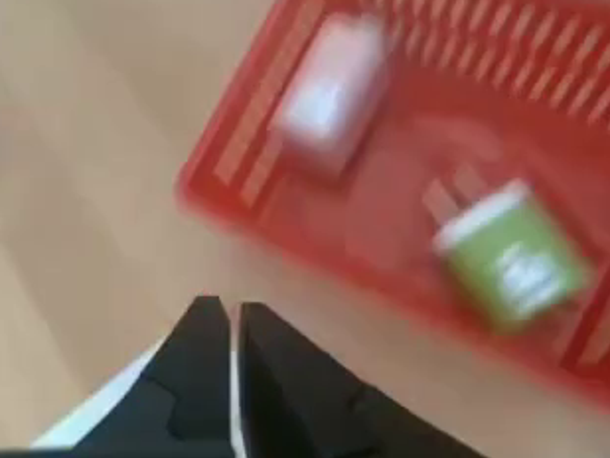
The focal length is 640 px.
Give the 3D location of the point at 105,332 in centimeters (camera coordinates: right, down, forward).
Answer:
(-8.5, 4.4, 26.3)

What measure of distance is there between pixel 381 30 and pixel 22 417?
0.718 ft

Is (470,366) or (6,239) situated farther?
(6,239)

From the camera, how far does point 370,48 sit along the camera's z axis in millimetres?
234

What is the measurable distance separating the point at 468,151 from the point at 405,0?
0.062 metres

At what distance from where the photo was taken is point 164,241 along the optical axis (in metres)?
0.269

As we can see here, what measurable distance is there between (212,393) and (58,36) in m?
0.280

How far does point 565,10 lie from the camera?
0.219m

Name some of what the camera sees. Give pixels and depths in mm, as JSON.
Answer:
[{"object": "pale pinkish block", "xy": [330, 68], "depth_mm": 233}]

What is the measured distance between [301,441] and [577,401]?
19.3 cm

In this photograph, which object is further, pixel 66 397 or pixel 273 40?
pixel 66 397

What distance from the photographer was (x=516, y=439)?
238mm

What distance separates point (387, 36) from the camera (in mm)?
262

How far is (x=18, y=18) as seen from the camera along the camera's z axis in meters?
0.306

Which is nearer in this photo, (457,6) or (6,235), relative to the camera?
(457,6)

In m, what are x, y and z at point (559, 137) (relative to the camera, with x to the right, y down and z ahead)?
(0.093, -0.034, 0.259)

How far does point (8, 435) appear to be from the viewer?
0.843 ft

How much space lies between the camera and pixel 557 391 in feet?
0.787
